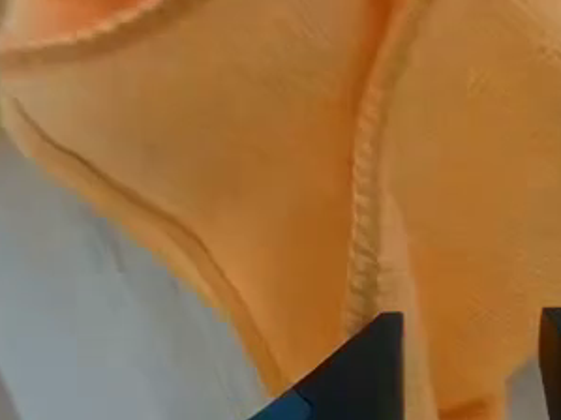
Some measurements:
How much farther from the camera is the surface at (40, 173) than the surface at (257, 107)?
A) 145 mm
B) 268 mm
C) 79 mm
C
What depth would a depth sensor at the camera report for the surface at (486, 267)?
A) 76 mm
B) 29 mm
C) 125 mm
D) 47 mm
C
Estimate depth: the surface at (528, 415).
A) 154 mm
B) 29 mm
C) 88 mm
D) 51 mm
A
Report the depth value at the surface at (434, 214).
A) 291 mm
B) 189 mm
C) 123 mm
C
